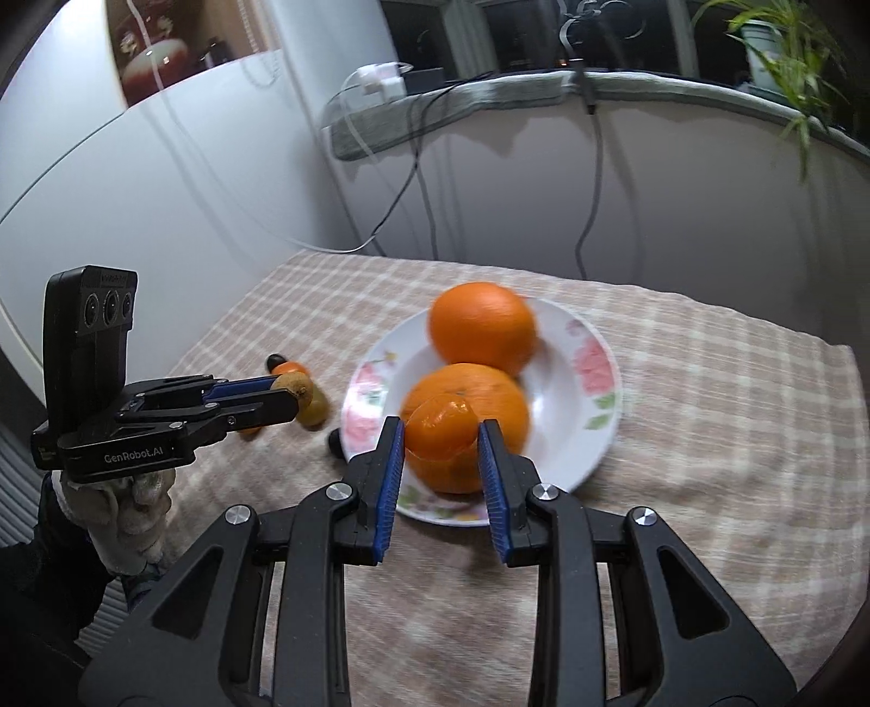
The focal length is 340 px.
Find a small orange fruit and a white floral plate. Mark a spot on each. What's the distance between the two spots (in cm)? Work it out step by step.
Small orange fruit: at (478, 322), depth: about 19.9 cm
White floral plate: at (572, 386), depth: about 20.3 cm
Offset across the image: about 7.4 cm
Depth offset = 20.3 - 19.9 = 0.4 cm
Total distance = sqrt(offset across the image^2 + depth offset^2) = sqrt(7.4^2 + 0.4^2) = 7.4 cm
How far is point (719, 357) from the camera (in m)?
0.195
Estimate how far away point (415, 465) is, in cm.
16.2
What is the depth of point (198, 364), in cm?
38.0
